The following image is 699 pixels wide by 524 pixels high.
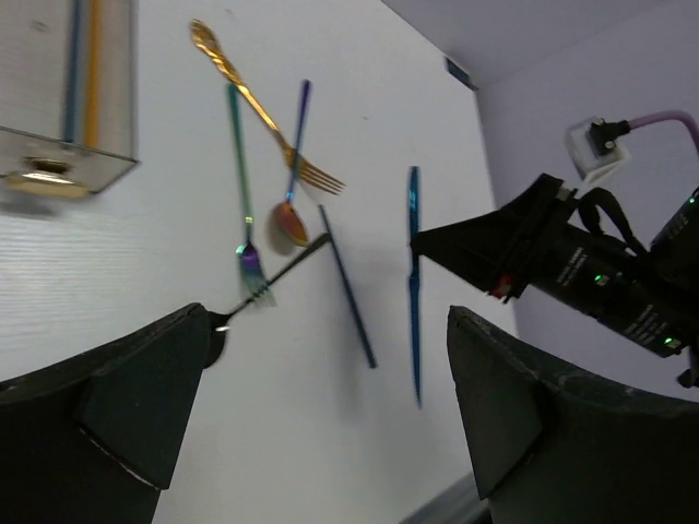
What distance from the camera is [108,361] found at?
3.65 inches

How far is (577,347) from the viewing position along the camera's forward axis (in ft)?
2.545

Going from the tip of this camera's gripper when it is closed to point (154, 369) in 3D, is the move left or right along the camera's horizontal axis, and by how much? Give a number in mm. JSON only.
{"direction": "left", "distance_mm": 42}

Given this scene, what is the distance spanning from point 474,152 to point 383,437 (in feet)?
1.853

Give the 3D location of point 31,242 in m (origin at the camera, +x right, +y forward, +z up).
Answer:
(-0.191, 0.260, 0.014)

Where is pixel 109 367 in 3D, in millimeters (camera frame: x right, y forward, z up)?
(-49, 89, -21)

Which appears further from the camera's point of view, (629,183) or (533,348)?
(629,183)

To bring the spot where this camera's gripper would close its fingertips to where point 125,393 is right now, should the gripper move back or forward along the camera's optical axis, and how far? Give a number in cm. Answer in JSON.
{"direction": "back", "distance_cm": 5.5}

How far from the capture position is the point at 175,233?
333 mm

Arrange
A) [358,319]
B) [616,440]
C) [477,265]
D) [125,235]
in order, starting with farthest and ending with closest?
1. [358,319]
2. [477,265]
3. [125,235]
4. [616,440]

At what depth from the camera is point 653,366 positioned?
0.703 meters

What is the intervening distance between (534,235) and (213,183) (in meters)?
0.262

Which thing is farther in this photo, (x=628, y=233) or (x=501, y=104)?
(x=501, y=104)

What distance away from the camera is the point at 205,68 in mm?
382

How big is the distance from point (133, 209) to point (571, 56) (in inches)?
33.36

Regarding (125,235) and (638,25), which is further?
(638,25)

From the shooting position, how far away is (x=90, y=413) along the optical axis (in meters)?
0.082

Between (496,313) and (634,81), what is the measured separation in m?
0.469

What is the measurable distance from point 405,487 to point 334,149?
39.5cm

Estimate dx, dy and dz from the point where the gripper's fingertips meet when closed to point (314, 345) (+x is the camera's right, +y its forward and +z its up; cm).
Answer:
(-2.1, 26.8, -6.0)

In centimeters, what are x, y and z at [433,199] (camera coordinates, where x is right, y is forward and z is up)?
(13.9, 65.2, 10.2)

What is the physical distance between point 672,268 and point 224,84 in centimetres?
38.2

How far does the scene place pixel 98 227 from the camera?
0.291 meters

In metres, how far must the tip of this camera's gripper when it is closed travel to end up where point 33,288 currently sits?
0.211

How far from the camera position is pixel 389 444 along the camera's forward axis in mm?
474

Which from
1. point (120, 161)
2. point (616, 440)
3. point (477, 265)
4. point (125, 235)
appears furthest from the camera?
point (477, 265)

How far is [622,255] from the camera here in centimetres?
30.5
